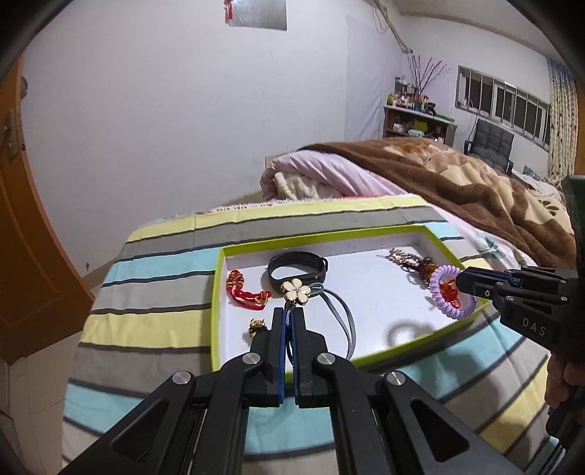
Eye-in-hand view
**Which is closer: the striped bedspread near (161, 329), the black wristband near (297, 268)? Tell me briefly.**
The striped bedspread is nearer the lens.

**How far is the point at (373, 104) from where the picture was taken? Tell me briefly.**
171.1cm from the camera.

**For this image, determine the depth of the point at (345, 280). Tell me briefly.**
The point at (345, 280) sits about 24.9cm away.

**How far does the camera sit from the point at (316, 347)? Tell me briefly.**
Looks like 8.7cm.

